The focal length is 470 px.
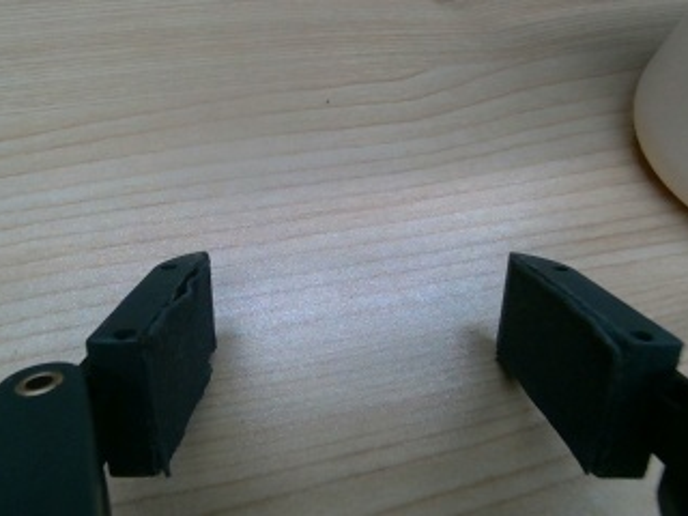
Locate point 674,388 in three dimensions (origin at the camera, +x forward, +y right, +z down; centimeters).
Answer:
(6.7, 4.5, 1.8)

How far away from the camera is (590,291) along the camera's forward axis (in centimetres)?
7.8

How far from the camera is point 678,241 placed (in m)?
0.127

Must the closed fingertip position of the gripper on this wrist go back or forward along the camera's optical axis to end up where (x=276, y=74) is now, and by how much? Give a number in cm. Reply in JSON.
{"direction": "forward", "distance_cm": 3.7}

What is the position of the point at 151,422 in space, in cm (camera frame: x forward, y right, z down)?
(6.3, -2.7, 2.3)

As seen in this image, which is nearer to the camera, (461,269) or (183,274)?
(183,274)

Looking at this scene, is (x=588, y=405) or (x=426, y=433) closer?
(x=588, y=405)

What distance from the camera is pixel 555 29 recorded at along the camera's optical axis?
170 mm

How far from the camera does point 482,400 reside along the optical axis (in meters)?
0.103

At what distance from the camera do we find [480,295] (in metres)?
0.116

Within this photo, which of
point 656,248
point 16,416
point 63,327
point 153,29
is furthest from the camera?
point 153,29

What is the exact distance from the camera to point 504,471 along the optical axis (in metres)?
0.096

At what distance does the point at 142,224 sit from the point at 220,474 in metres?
0.065

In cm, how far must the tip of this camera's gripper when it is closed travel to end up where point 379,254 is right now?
1.2

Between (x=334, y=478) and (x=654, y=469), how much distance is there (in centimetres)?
5.9

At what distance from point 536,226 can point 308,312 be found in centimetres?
6.5

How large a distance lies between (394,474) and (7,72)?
6.63 inches

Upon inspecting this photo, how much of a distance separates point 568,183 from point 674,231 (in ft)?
0.094

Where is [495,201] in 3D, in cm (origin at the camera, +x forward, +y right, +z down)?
(13.0, 4.1, -1.6)

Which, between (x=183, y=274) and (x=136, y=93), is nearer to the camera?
(x=183, y=274)

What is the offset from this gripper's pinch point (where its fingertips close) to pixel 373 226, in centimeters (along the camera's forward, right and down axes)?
(1.0, 0.6, -1.6)

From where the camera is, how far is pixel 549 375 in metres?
0.080

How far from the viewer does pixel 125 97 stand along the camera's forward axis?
14.2 cm

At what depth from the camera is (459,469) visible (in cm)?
9.6

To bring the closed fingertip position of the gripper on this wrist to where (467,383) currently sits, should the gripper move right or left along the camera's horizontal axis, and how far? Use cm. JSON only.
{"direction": "right", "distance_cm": 2.5}

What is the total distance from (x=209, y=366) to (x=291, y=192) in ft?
0.173

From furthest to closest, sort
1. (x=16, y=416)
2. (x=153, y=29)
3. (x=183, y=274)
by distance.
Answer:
(x=153, y=29), (x=183, y=274), (x=16, y=416)
